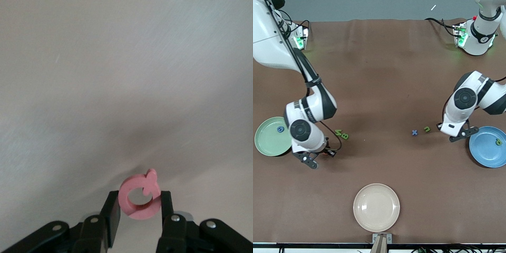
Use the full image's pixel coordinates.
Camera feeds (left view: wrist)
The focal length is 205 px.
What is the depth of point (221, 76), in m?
0.17
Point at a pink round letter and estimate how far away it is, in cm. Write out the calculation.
Position in the image: (141, 213)
Edge pixels: (134, 175), (145, 219)
Apparent size = √((145 - 134)² + (219 - 175)²) = 45 px
Physical size ≈ 3.4 cm
Depth = focal length × physical size / apparent size = 205 × 3.4 / 45 = 15.5 cm
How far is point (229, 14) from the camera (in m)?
0.17
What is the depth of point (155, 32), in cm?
16.4
